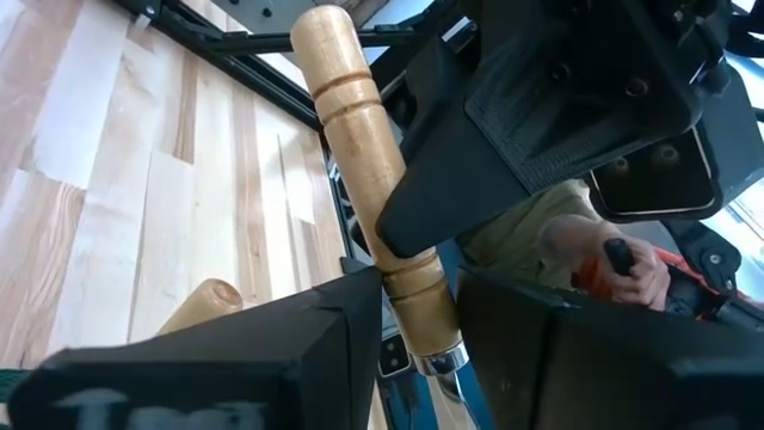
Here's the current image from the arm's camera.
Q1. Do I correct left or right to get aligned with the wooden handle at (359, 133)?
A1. left

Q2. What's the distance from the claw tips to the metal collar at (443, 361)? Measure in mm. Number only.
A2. 21

